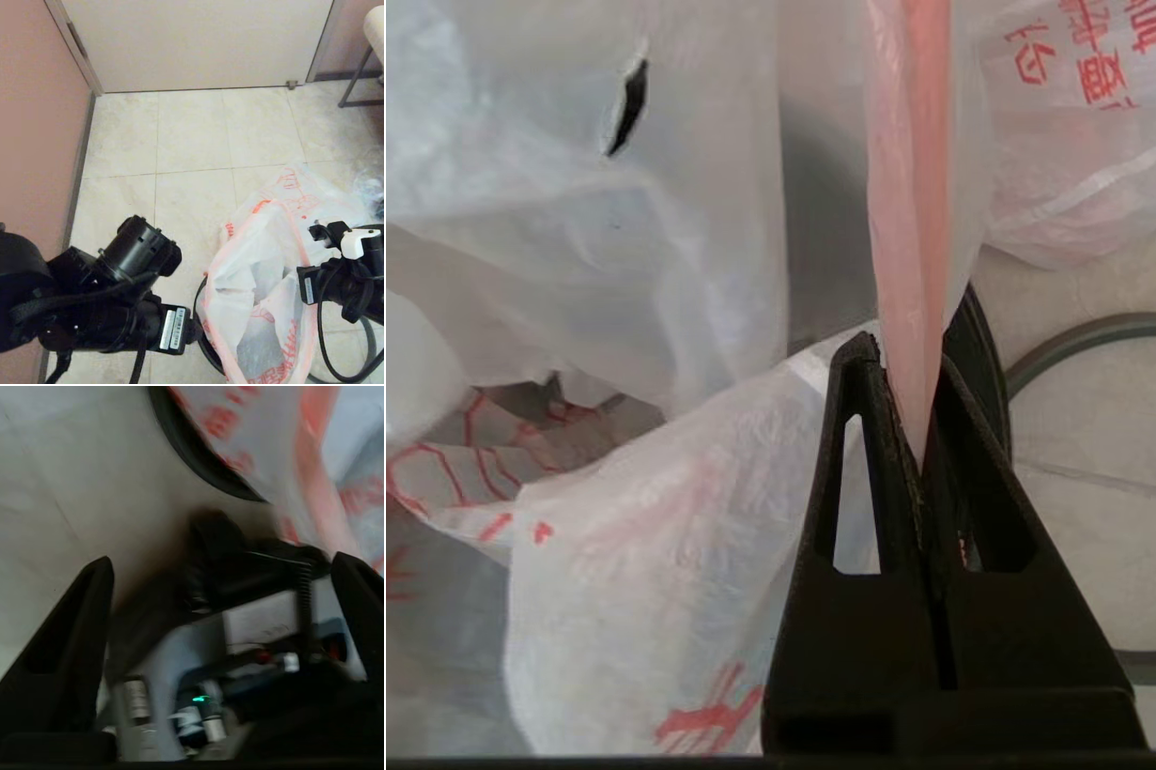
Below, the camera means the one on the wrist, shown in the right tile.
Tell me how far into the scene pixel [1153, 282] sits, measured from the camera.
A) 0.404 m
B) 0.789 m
A
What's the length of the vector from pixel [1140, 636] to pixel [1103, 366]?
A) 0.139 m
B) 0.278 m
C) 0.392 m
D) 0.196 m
D
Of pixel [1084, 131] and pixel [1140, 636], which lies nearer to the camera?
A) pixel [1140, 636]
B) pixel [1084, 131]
B
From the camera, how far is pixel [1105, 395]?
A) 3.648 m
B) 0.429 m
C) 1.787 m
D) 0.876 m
B
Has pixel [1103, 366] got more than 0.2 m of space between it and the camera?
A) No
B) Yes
B
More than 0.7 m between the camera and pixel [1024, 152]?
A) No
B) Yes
A
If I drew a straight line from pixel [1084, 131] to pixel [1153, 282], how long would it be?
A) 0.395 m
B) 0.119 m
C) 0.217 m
B
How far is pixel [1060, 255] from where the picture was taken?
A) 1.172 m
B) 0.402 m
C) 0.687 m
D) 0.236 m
B
